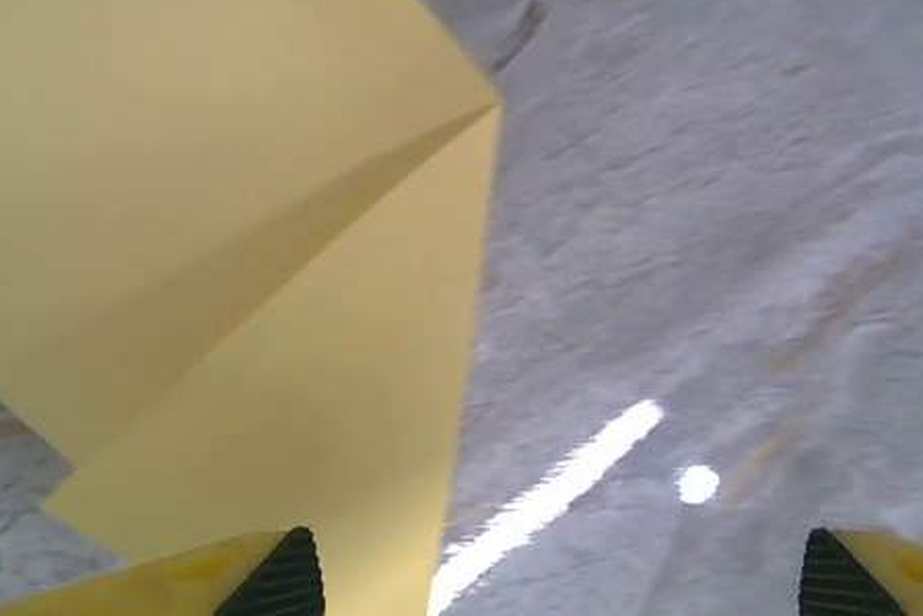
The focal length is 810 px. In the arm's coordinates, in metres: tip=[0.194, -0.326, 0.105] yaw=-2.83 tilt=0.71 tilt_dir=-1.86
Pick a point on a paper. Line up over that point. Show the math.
Paper: pixel (190, 145)
Where the gripper would land: (373, 479)
Offset right in the picture: about -0.040 m
Offset up in the picture: about 0.060 m
Picture right, in the arm's axes = (cos(yaw), sin(yaw)) = (cos(-2.83), sin(-2.83)) = (-0.952, -0.307)
Picture up, in the arm's axes = (-sin(yaw), cos(yaw)) = (0.307, -0.952)
Move = offset right * picture right + offset up * picture up = -0.040 * (-0.952, -0.307) + 0.060 * (0.307, -0.952) = (0.056, -0.045) m
Target = tip + move = (0.194, -0.326) + (0.056, -0.045) = (0.250, -0.371) m
Length of the move = sqrt(0.056^2 + (-0.045)^2) = 0.072 m
Already lined up (within 0.02 m)? 0.072 >= 0.02, so no
